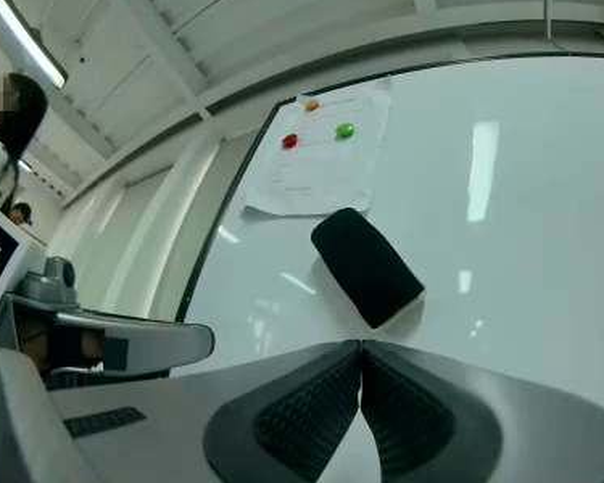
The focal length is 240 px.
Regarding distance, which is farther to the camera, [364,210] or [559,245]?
[364,210]

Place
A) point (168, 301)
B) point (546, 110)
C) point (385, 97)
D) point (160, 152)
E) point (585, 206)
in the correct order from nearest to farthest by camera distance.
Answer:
point (585, 206) → point (546, 110) → point (385, 97) → point (168, 301) → point (160, 152)

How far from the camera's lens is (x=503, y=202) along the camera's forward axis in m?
0.175

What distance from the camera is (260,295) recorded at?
27.5 centimetres

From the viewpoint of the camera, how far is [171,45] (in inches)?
59.28

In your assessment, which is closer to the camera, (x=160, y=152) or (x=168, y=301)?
(x=168, y=301)

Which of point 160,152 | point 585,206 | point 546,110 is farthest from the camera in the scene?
point 160,152

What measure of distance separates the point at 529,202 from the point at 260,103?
174.7 cm

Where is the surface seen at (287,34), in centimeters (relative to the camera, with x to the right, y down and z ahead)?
(-17.2, -138.8, 134.1)

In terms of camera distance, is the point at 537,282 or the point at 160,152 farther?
the point at 160,152

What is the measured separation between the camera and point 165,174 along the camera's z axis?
2.396m

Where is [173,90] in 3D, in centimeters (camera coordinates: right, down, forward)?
(-122.2, -129.1, 190.9)

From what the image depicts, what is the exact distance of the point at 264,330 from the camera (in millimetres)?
250

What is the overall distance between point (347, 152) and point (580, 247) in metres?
0.291

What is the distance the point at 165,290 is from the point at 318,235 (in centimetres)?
145.3

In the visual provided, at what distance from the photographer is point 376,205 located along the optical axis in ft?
0.816

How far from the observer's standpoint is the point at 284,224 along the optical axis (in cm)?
30.8

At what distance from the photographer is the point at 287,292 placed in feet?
0.843

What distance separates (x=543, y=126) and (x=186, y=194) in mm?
1869

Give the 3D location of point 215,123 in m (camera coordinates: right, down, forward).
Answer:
(-0.735, -0.926, 1.840)

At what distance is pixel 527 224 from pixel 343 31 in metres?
1.534

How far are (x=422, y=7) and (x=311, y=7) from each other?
2.329 ft

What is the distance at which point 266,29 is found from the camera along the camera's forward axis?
134.6 cm
